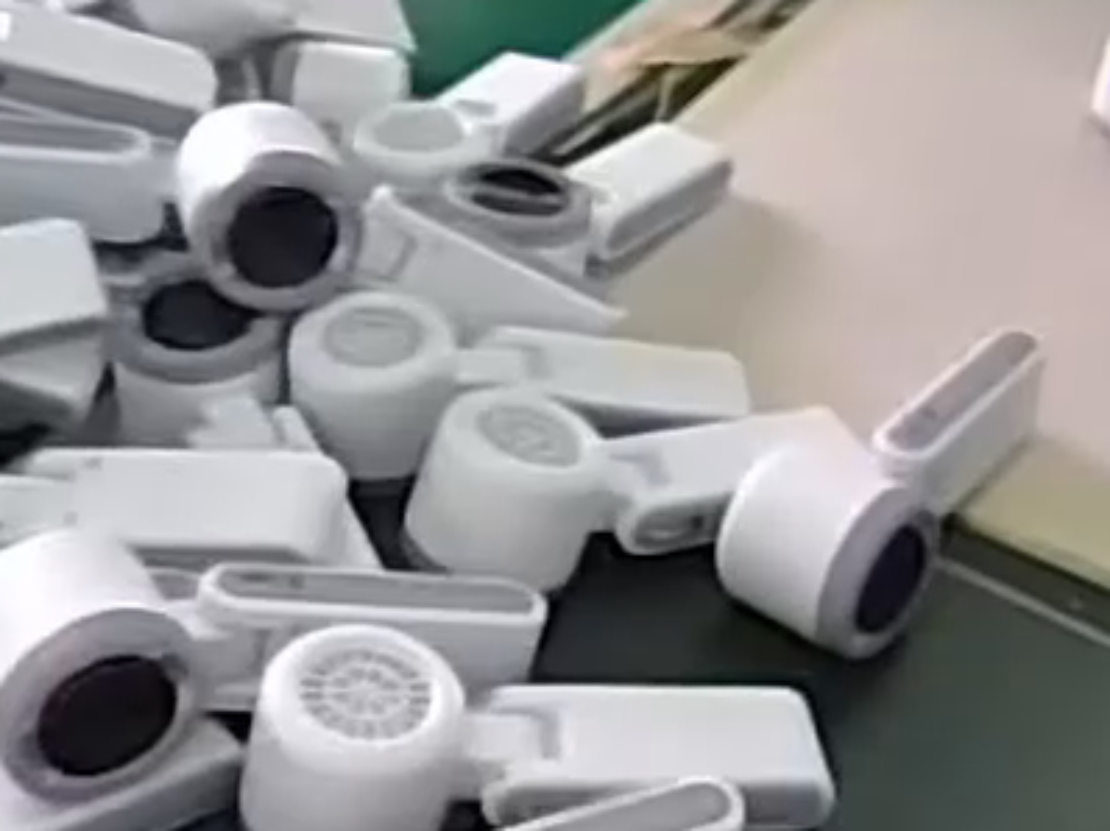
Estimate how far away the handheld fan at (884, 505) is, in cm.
69.4
